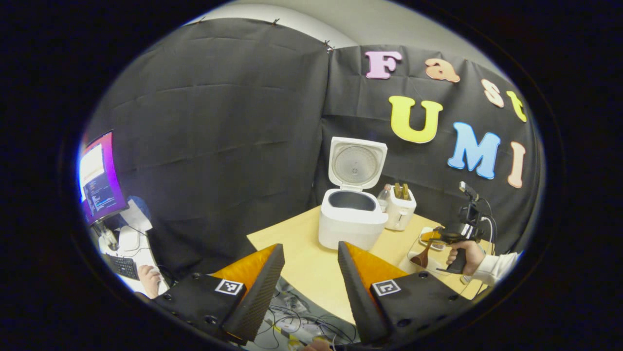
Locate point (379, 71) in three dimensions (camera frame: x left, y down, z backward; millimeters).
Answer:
(-532, -949, -851)

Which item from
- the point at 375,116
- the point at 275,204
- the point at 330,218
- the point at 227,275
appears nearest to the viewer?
the point at 227,275

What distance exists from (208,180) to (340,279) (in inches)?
34.08

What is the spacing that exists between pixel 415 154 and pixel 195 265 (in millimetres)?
1846

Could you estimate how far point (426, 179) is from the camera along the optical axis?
84.2 centimetres

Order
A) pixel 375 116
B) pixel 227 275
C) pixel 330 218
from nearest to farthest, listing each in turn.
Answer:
pixel 227 275, pixel 330 218, pixel 375 116

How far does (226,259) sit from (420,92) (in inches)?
79.78

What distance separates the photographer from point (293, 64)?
0.87 m

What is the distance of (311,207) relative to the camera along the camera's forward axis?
1574 mm

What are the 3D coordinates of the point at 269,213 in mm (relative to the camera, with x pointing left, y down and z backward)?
(339, 328, -1203)

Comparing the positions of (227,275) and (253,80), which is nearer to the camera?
(227,275)

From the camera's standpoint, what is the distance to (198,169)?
0.69 m

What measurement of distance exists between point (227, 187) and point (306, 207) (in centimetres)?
85.3

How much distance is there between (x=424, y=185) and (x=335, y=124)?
905 millimetres

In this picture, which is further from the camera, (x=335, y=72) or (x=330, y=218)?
(x=335, y=72)

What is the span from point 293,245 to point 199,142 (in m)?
0.75

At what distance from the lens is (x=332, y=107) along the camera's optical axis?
1227 mm

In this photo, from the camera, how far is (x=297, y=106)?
1061mm

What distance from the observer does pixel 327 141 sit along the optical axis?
4.431 feet

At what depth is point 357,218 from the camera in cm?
49.7

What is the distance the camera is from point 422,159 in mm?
834

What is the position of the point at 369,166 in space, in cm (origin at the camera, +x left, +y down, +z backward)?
(-29.0, -6.4, -74.1)

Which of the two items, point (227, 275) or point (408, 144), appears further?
point (408, 144)
